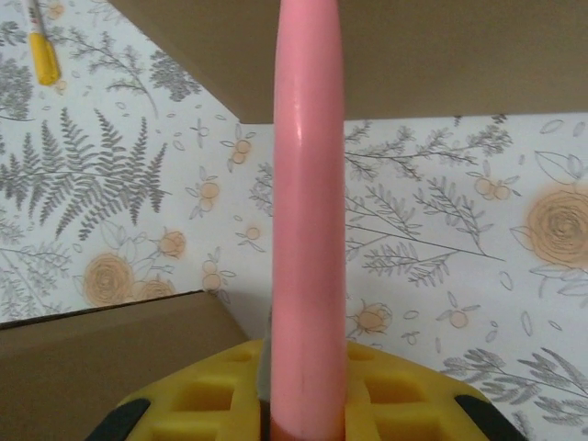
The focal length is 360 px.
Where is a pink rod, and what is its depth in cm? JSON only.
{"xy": [308, 211], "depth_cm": 6.2}
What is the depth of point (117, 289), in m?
0.25
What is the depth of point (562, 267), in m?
0.19
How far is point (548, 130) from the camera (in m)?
0.20
